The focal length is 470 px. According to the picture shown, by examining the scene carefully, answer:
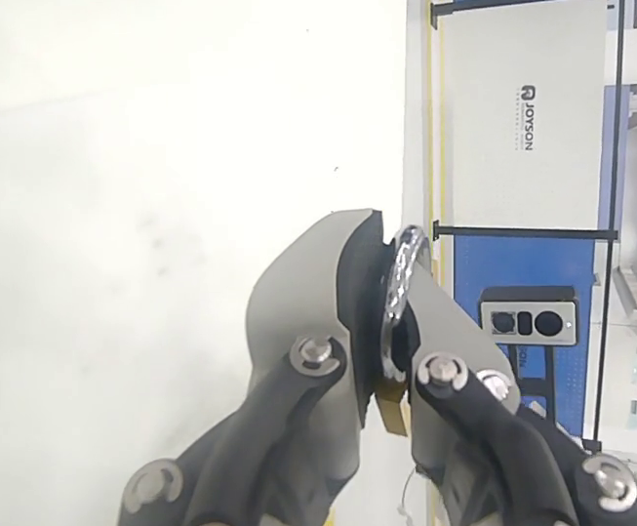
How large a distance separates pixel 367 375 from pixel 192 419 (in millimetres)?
248

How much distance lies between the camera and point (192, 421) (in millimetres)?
327

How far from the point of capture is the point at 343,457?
9.5 centimetres

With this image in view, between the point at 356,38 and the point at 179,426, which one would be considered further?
the point at 356,38

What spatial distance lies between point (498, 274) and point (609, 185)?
91.5cm

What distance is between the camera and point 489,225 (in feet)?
9.87

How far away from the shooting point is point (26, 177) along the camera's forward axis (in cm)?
21.9

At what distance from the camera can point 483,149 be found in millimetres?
2887

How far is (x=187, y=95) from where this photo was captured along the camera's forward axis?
0.29 metres

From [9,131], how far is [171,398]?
17.3 centimetres

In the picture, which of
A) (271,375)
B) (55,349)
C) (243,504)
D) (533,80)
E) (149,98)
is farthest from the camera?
(533,80)

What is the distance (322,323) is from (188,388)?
0.798 ft

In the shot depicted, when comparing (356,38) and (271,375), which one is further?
(356,38)

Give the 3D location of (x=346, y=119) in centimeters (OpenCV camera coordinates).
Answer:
(3.0, -15.1, 49.2)

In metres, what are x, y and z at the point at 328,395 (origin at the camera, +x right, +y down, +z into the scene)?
(0.002, 0.024, 0.087)

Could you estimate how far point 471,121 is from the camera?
2.88m

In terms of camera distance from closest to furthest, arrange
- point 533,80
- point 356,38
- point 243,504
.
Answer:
point 243,504
point 356,38
point 533,80

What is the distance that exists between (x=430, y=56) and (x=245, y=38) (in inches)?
116.65

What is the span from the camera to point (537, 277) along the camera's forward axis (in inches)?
116.41

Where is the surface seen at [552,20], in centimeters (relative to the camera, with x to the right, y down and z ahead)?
(134.8, -141.7, 249.0)

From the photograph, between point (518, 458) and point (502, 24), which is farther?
point (502, 24)

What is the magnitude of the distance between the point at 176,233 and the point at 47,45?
0.377ft

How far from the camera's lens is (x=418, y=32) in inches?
108.66
